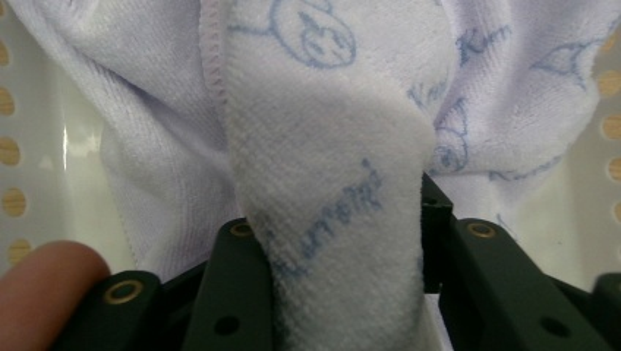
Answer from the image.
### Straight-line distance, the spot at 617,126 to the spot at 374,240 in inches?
approx. 5.2 inches

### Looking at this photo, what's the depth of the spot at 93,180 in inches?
approx. 4.4 inches

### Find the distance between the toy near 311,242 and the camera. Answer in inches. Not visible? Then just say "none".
none

